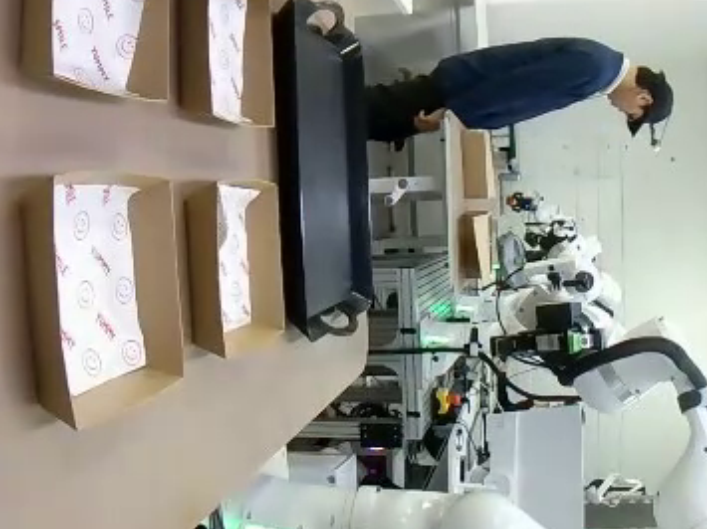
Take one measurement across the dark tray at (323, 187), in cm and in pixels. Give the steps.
Real span ~ 40.8 cm
Edges: (316, 4), (329, 332)
Apparent span = sqrt((329 - 316)**2 + (332 - 4)**2) = 328 px
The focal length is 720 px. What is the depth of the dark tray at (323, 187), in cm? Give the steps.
Depth = focal length * real span / apparent span = 720 * 40.8 / 328 = 89.6 cm
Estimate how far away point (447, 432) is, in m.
2.62
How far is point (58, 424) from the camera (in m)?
0.39
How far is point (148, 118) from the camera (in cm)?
48.8
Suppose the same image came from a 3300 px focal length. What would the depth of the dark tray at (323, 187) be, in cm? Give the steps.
Depth = focal length * real span / apparent span = 3300 * 40.8 / 328 = 410.5 cm
